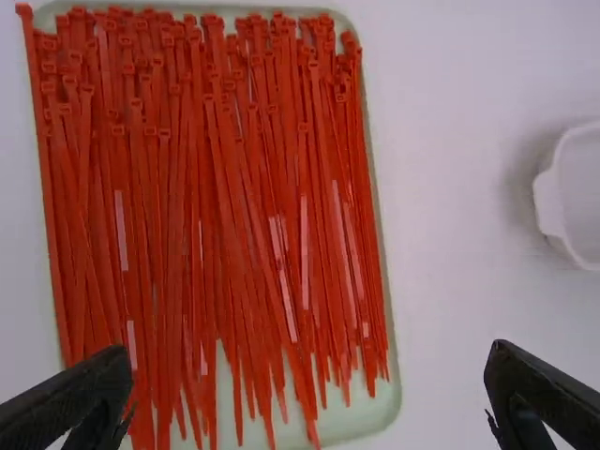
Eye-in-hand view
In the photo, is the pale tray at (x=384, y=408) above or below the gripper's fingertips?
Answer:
The pale tray at (x=384, y=408) appears below the gripper's fingertips in the photo.
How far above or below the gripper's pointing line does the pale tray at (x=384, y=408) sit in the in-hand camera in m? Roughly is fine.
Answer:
Measured in the wrist cam image, the pale tray at (x=384, y=408)'s vertical distance from the end effector's aim line is 0.22 metres down.
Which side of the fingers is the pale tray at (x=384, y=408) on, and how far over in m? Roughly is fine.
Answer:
The lateral offset of the pale tray at (x=384, y=408) from the gripper fingertips is 0.07 metres right.
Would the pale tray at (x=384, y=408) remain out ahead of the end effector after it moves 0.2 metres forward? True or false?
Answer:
False
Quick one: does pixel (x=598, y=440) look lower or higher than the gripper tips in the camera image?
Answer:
Pixel (x=598, y=440) is lower in the camera image.
